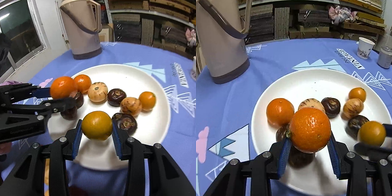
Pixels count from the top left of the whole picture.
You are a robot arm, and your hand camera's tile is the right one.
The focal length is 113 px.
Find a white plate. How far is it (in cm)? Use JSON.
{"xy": [309, 79], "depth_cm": 26.3}
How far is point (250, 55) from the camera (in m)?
0.384
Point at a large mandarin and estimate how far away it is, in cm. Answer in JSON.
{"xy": [310, 129], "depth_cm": 9.3}
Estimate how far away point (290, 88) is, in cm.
24.4
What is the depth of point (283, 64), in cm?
34.0
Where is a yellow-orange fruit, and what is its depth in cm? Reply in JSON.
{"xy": [372, 133], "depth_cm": 11.3}
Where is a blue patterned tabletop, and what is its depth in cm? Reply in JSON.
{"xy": [217, 101], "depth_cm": 23.1}
